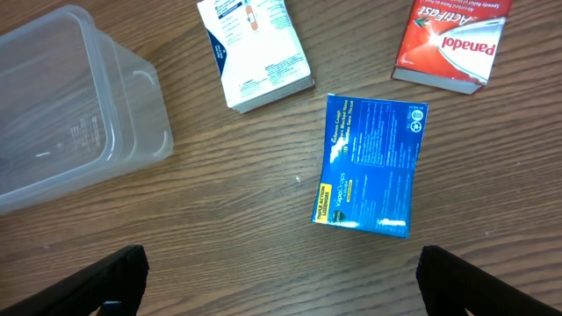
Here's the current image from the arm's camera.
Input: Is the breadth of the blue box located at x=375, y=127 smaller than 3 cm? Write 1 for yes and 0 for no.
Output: 0
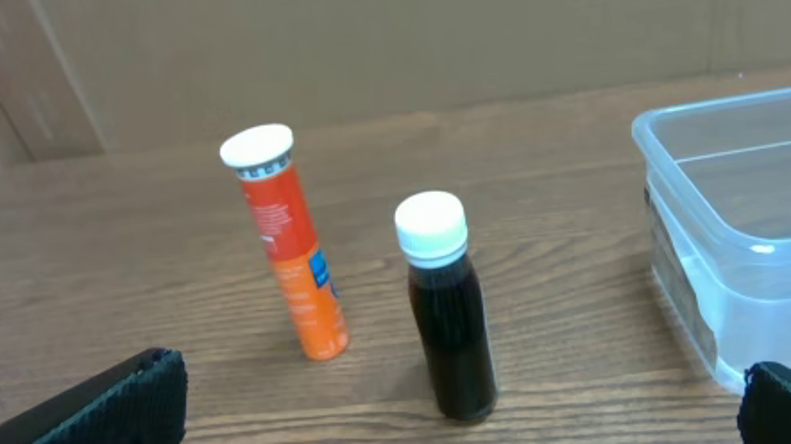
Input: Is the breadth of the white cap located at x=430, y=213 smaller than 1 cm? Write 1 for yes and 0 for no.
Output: 0
